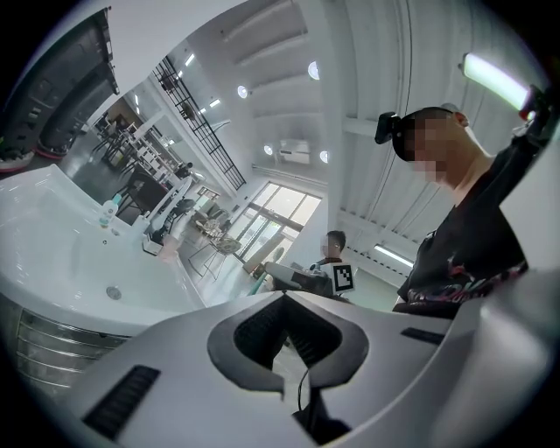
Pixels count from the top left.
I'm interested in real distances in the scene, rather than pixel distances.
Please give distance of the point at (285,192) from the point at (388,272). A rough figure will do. 17 feet
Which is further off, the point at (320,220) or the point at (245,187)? the point at (245,187)
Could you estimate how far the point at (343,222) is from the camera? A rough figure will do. 10 feet
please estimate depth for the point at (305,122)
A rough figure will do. 14 feet
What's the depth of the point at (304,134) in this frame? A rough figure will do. 15 feet
